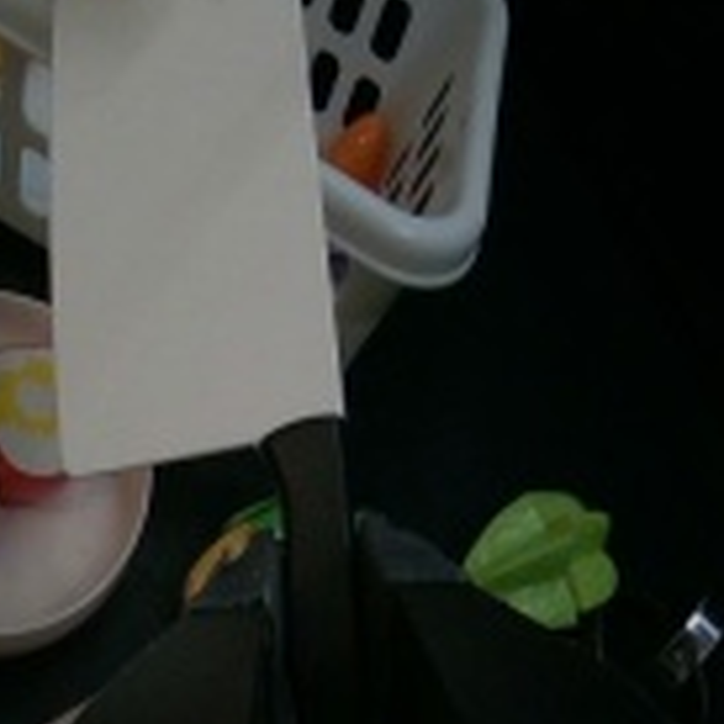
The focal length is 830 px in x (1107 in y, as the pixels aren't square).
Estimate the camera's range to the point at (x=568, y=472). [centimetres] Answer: 45.3 centimetres
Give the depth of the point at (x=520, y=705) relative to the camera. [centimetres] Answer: 8.5 centimetres
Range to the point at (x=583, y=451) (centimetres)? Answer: 46.8 centimetres
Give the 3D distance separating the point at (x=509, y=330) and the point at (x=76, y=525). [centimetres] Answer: 28.0 centimetres
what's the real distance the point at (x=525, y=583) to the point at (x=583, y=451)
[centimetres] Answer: 11.9 centimetres
